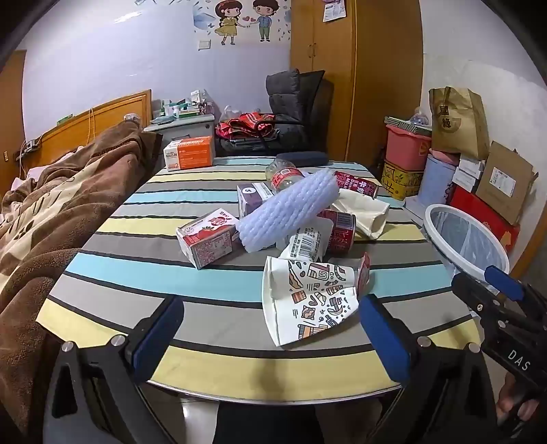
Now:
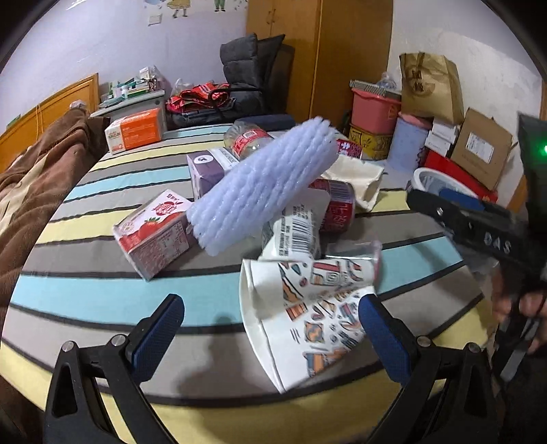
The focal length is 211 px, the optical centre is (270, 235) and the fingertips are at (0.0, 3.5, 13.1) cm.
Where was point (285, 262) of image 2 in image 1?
[293, 260]
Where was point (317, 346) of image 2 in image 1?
[308, 321]
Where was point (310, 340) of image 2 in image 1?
[305, 317]
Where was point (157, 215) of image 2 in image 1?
[211, 225]
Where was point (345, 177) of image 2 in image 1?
[358, 210]
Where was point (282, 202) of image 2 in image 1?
[297, 224]
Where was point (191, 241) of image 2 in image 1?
[234, 246]
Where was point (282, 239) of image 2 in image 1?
[293, 247]
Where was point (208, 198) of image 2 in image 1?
[250, 217]
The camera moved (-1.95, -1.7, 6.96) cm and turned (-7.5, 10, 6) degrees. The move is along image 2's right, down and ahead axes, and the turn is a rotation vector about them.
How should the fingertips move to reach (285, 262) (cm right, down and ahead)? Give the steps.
In image 1: (293, 260)
Lens distortion: small
Without the rotation = (293, 260) rotated by (7.5, -10, -6) degrees = (257, 232)
Shift in y = 232 - 262 = -30 px
Pixels from centre = 232 - 235 = -3 px
Depth = (focal length · move down - pixels from centre · move ahead) / shift = (211 · (-1.7) - (-3) · 6.96) / (-30) = (-358.7 - (-20.88)) / (-30) = -337.82 / (-30) = 11.3 cm
Right of the camera = (x - centre x) · depth / focal length = (285 - 270) · 11.3 / 211 = 0.8 cm
Down from the camera = (y - centre y) · depth / focal length = (262 - 235) · 11.3 / 211 = 1.4 cm
From the fingertips = (right, down, depth) - fingertips = (0.8, 1.4, 11.3) - (0.0, 3.5, 13.1) = (0.8, -2.1, -1.8) cm
Between the fingers? no
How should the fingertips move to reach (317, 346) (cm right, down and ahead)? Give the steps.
In image 1: (308, 321)
Lens distortion: too large to triangulate
Depth by eye ≈ 11.2 cm
Right of the camera ≈ 2.8 cm
Down from the camera ≈ 6.7 cm
From the fingertips = (right, down, depth) - fingertips = (2.8, 6.7, 11.2) - (0.0, 3.5, 13.1) = (2.8, 3.2, -1.9) cm
Between the fingers? no
